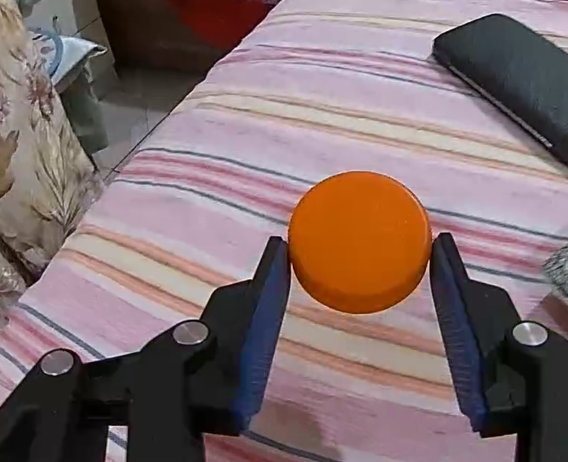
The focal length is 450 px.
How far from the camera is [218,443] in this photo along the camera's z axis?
0.167 m

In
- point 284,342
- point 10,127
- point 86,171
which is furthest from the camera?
point 86,171

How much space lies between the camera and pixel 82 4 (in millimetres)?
1117

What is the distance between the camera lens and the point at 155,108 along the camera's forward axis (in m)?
1.262

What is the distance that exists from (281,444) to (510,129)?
8.63 inches

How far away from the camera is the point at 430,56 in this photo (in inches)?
11.95

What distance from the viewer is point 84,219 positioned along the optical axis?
0.858 ft

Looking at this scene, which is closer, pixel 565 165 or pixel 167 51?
pixel 565 165

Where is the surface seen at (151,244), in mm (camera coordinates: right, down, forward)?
(-71, 9, 236)

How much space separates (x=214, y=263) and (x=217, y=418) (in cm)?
15.5

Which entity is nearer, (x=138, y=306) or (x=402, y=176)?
(x=138, y=306)

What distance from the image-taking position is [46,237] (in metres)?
0.408

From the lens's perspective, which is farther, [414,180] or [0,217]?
[0,217]

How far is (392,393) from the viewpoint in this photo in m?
0.170

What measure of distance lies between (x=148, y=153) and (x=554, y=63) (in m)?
0.283

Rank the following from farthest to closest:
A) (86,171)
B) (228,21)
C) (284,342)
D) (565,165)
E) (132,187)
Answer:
(228,21), (86,171), (132,187), (565,165), (284,342)

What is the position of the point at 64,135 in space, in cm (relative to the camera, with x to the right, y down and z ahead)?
(-22.7, -8.5, 42.0)

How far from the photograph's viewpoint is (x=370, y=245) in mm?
112

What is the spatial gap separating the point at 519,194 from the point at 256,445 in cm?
18.0

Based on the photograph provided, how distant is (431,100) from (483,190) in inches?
3.25

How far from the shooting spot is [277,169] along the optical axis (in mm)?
258

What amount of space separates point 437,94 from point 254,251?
161 mm

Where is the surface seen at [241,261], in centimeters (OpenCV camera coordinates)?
(-2.1, 1.5, 22.3)
